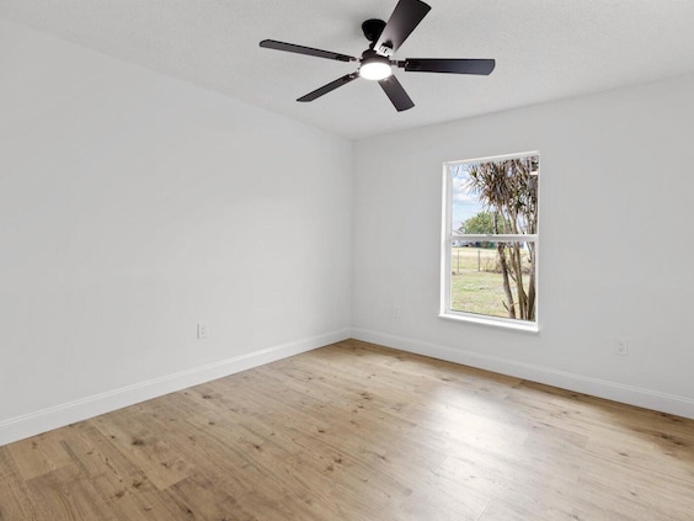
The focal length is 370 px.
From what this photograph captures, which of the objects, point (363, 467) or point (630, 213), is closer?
point (363, 467)

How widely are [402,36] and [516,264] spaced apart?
242 cm

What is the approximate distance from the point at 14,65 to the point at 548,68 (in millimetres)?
3414

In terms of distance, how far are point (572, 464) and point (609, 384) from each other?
1.19 m

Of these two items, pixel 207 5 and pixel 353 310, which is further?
pixel 353 310

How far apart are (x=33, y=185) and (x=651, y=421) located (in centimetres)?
434

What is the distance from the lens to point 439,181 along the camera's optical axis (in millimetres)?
3914

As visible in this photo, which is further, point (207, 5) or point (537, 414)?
point (537, 414)

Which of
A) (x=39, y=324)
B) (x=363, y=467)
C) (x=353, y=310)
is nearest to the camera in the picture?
(x=363, y=467)

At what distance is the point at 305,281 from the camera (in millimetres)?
4168

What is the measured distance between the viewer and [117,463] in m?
2.11

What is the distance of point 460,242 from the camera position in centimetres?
389

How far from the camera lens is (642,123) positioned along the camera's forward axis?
2.71m

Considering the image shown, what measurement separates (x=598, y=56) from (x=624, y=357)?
7.22ft

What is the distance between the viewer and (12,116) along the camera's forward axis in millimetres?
2324

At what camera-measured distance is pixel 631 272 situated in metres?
2.78

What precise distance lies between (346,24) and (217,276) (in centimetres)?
224

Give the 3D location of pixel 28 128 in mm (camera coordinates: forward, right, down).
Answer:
(2379, -1942, -806)

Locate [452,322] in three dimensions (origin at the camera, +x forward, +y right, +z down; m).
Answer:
(3.80, 1.09, 0.63)

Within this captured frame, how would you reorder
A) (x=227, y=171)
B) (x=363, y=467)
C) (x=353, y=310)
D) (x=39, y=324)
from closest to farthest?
1. (x=363, y=467)
2. (x=39, y=324)
3. (x=227, y=171)
4. (x=353, y=310)

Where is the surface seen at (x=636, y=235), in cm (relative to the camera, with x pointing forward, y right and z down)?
(275, 221, -19)

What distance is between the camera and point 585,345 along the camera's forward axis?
300 cm

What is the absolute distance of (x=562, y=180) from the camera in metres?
3.10
